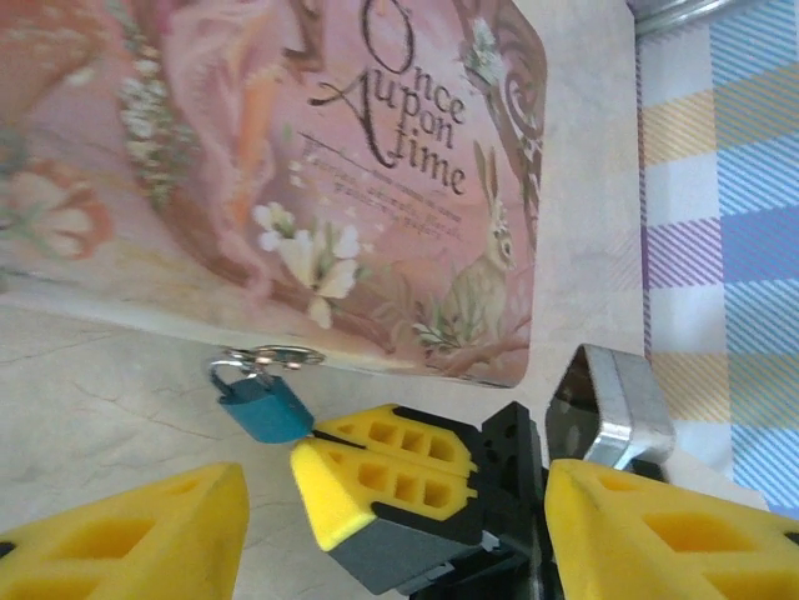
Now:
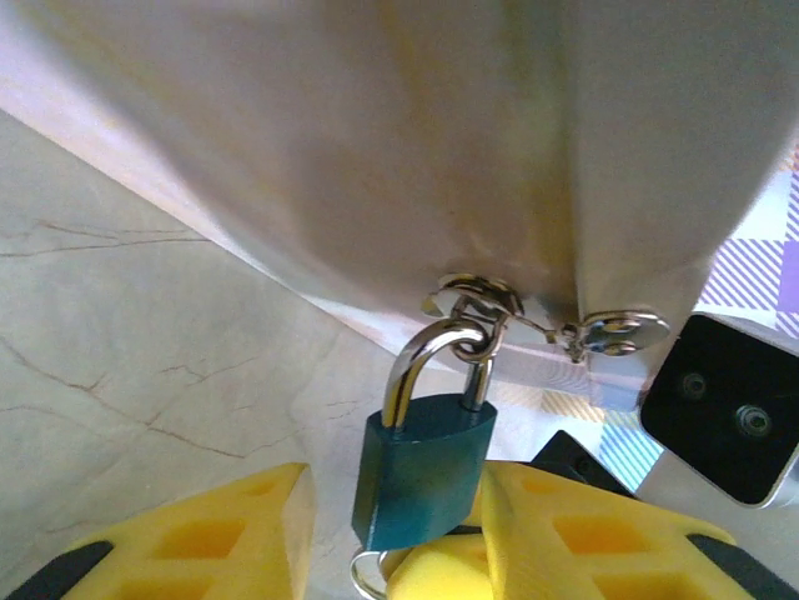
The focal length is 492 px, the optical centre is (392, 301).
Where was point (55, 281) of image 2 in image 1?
[90, 351]
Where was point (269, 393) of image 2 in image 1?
hidden
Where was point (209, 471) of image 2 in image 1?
[194, 443]
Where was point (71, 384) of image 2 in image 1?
[104, 395]
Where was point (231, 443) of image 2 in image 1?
[208, 428]
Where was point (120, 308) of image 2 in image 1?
[124, 359]
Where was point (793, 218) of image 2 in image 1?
out of view
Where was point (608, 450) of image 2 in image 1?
[742, 453]
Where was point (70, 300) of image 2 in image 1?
[98, 358]
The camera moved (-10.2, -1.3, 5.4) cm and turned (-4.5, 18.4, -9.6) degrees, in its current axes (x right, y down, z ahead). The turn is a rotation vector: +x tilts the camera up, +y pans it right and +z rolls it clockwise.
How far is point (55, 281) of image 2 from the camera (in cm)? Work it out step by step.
Same point in image 1: (90, 351)
Lens distortion: small
Without the rotation = (90, 351) rotated by (4.5, -18.4, 9.6) degrees = (-194, 238)
Parallax in x = -194 - 55 = -249 px
Pixels from centre = -194 - 392 = -586 px
Depth = (focal length * move right - pixels from centre * move ahead) / parallax = (492 * (-10.2) - (-586) * 5.4) / (-249) = (-5018.4 - (-3164.4)) / (-249) = -1854 / (-249) = 7.4 cm
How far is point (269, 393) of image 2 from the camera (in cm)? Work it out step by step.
Same point in image 1: hidden, so can't triangulate
Estimated depth: about 12.0 cm
